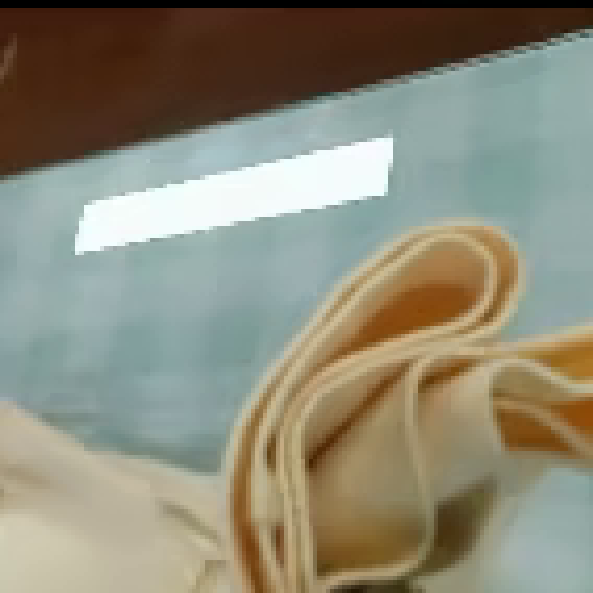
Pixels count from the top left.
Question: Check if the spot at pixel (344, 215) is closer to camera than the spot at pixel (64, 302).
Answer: Yes.

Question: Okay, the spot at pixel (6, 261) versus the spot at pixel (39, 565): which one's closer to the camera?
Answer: The spot at pixel (39, 565).

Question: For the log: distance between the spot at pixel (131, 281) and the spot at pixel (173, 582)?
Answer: About 22.6 centimeters.

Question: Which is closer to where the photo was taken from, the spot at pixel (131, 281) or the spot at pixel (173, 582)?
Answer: The spot at pixel (173, 582).

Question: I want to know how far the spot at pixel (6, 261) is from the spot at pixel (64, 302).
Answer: About 8.4 centimeters.

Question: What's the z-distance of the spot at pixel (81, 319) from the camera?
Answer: About 63.4 centimeters.

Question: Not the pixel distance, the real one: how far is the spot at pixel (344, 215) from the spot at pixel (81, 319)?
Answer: About 20.0 centimeters.

